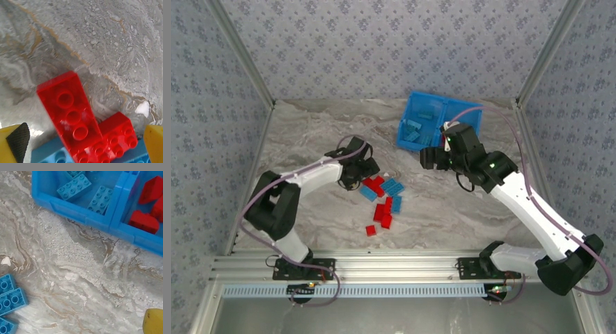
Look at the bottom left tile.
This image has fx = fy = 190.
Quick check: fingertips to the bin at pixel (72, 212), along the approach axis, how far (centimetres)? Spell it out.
twenty-six centimetres

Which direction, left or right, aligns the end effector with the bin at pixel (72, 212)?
right

